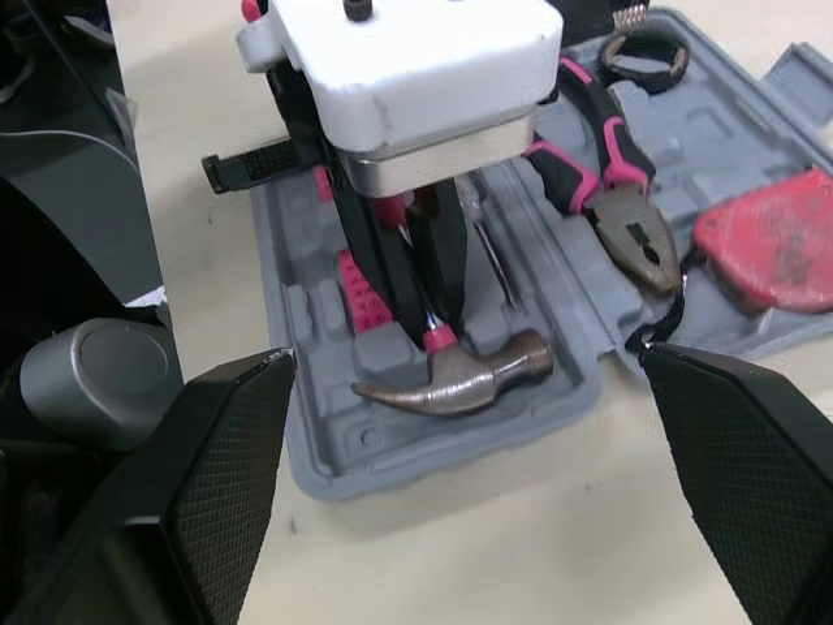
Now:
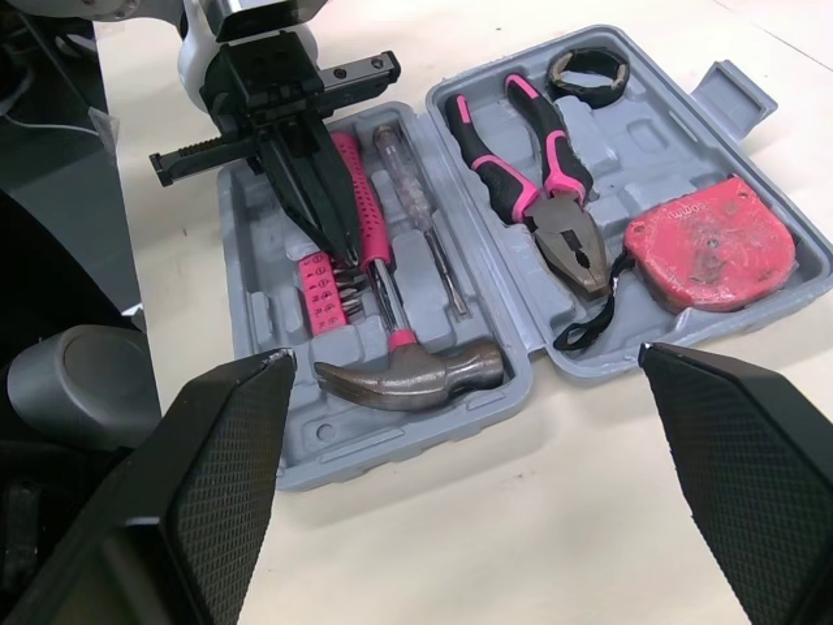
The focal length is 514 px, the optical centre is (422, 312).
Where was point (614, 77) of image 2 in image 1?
[672, 62]
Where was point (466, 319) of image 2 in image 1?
[523, 317]
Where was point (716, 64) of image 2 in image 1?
[792, 47]
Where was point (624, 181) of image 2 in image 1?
[689, 172]
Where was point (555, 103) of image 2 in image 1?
[609, 88]
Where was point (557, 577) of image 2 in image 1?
[638, 602]
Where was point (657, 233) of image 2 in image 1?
[733, 228]
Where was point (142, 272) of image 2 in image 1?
[165, 262]
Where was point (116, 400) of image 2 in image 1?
[133, 397]
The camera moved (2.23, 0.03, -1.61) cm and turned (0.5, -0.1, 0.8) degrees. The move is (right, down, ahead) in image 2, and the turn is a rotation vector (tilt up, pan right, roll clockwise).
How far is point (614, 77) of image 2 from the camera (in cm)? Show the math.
Match in image 1: (672, 62)
Lens distortion: small
Without the rotation = (672, 62) rotated by (-0.5, 0.1, -0.8) degrees = (669, 64)
Disparity in x = 669 − 614 = 55 px
Pixels from centre = 669 − 422 = 247 px
Depth = (focal length × move right − pixels from centre × move ahead) ÷ disparity = (514 × 2.23 − 247 × (-1.61)) ÷ 55 = (1146.22 − (-397.67)) ÷ 55 = 1543.89 ÷ 55 = 28.1 cm
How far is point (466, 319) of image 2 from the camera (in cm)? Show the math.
Match in image 1: (523, 317)
Lens distortion: small
Without the rotation = (523, 317) rotated by (-0.5, 0.1, -0.8) degrees = (524, 320)
Disparity in x = 524 − 466 = 58 px
Pixels from centre = 524 − 422 = 102 px
Depth = (focal length × move right − pixels from centre × move ahead) ÷ disparity = (514 × 2.23 − 102 × (-1.61)) ÷ 58 = (1146.22 − (-164.22)) ÷ 58 = 1310.44 ÷ 58 = 22.6 cm
